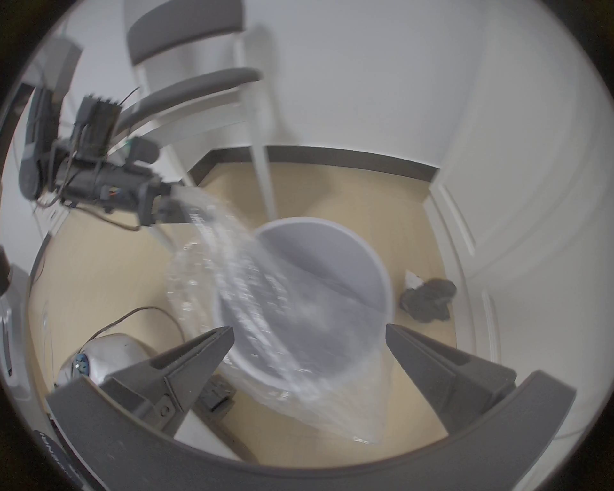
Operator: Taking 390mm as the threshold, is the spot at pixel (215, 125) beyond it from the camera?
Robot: no
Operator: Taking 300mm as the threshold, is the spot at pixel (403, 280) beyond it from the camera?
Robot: yes
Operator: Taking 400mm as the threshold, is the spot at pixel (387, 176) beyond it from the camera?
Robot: yes
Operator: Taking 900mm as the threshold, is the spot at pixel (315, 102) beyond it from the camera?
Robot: no
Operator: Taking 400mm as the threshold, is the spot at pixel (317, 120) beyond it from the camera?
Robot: yes
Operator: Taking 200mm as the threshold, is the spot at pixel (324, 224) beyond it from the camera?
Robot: yes
